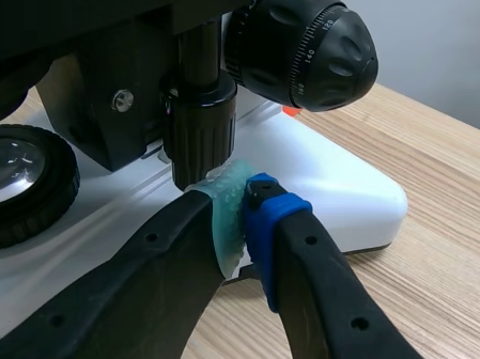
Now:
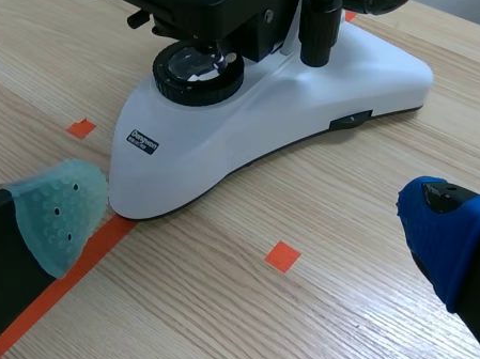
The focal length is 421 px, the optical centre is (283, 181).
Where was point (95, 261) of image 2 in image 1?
out of view
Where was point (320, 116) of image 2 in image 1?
hidden
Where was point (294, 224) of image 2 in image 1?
out of view
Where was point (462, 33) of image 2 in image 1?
[449, 135]
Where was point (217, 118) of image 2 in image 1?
out of view
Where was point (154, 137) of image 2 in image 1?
out of view
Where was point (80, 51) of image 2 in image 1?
out of view
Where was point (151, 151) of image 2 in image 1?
out of view
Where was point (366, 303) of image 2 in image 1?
out of view
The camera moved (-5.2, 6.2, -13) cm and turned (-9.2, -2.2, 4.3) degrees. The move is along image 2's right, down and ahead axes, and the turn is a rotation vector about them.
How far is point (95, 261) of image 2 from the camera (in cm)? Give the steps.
Same point in image 1: out of view, so can't triangulate
Depth ≈ 29.6 cm
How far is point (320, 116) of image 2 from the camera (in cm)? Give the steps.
Same point in image 1: hidden, so can't triangulate
Depth ≈ 34.6 cm
